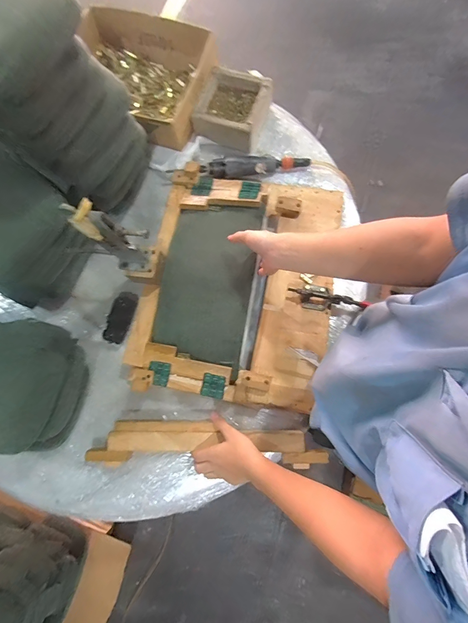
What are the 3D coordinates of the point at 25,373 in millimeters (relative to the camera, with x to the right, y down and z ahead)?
(-392, 117, 588)

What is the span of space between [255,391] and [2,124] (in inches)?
24.41

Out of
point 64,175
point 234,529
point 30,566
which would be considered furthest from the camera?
point 234,529

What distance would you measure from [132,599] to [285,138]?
176.6 centimetres

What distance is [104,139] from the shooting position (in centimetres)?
62.3

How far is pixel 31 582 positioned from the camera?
0.93 m

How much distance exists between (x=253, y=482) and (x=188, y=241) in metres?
0.50

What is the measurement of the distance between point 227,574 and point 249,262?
135.9cm

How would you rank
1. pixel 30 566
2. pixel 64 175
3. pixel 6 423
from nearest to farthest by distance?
pixel 6 423, pixel 64 175, pixel 30 566

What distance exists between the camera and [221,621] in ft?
4.21

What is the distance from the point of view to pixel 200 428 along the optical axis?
656mm

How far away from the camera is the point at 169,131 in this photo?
2.638 feet

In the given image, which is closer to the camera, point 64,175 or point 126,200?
point 64,175

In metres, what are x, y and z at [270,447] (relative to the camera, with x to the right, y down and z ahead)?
(0.074, 0.275, 0.630)

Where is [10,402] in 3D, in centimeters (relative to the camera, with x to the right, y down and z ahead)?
(-40.7, 16.6, 57.0)

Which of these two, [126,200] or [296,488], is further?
[126,200]

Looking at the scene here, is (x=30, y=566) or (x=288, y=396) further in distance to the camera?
(x=30, y=566)

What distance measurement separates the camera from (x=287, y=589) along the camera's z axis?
124.9cm

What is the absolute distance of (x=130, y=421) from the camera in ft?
2.23

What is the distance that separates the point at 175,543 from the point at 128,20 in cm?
184.6

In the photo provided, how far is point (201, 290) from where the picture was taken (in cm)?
67.8

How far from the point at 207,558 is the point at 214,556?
29 millimetres

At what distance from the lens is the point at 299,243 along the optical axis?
1.682 ft
